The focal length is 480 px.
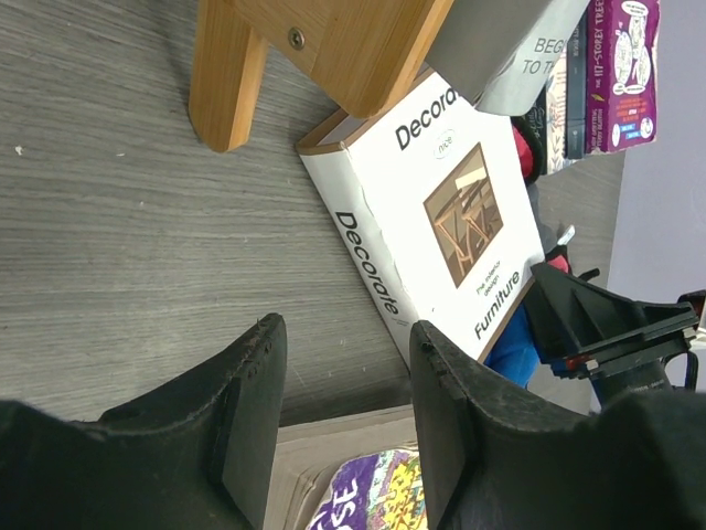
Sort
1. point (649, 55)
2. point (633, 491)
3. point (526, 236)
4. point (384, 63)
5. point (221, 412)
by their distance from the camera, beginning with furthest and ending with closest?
point (649, 55) → point (526, 236) → point (384, 63) → point (221, 412) → point (633, 491)

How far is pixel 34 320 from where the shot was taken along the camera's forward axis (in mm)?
186

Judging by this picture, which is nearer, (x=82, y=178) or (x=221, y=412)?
(x=221, y=412)

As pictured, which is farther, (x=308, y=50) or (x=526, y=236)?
(x=526, y=236)

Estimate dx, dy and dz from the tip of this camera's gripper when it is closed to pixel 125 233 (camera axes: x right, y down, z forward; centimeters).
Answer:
(-9.7, -3.3, 5.9)

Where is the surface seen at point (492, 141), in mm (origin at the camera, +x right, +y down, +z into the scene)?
(101, -89, 345)

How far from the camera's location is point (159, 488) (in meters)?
0.056

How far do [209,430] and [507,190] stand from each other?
343 millimetres

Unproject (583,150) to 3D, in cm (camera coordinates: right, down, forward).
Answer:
(23.9, -11.9, 49.3)

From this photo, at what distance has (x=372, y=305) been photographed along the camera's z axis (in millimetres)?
340

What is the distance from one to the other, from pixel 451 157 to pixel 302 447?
0.201 m

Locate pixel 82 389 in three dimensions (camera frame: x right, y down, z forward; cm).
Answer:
(-11.6, 5.3, 20.2)

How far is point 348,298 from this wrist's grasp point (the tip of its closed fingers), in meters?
0.170

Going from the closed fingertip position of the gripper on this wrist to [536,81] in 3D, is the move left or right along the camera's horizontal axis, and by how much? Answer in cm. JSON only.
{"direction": "right", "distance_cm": 5.8}

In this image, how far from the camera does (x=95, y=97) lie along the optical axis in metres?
0.192

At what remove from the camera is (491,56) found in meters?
0.136

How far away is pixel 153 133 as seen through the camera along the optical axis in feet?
0.695

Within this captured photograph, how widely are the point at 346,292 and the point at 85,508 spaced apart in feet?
0.903

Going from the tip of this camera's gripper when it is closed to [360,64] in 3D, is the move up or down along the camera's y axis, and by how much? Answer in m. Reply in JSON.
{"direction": "up", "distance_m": 0.079}

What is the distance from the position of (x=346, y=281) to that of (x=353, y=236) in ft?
0.122

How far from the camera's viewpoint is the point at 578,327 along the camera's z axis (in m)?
0.390

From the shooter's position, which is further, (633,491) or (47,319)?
(47,319)

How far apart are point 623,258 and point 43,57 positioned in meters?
0.823

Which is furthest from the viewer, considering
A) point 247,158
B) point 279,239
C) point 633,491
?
point 279,239

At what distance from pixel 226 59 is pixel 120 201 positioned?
76mm

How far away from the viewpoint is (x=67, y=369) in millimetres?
197

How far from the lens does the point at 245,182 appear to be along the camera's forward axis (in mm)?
249
